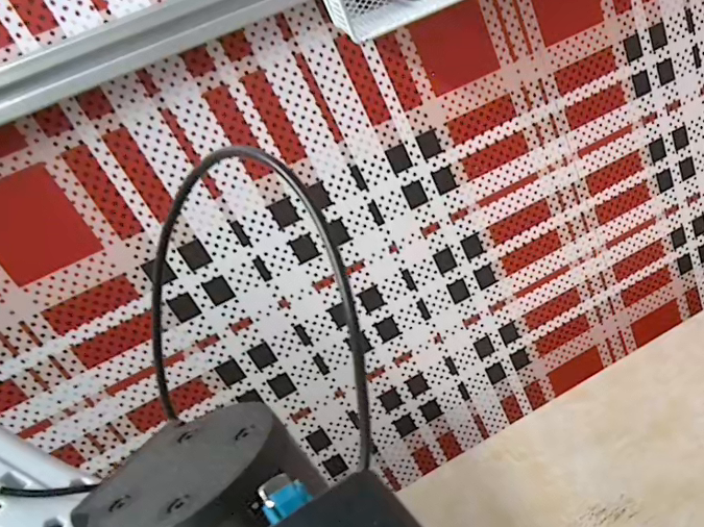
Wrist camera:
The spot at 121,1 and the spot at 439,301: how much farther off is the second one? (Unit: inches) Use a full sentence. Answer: Behind the spot at 121,1, at a greater camera distance, sits the spot at 439,301, by 4.0 inches.
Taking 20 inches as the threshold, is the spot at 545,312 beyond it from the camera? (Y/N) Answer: Y.
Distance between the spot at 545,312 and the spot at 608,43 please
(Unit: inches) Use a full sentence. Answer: The estimated distance from the spot at 608,43 to the spot at 545,312 is 10.4 inches.
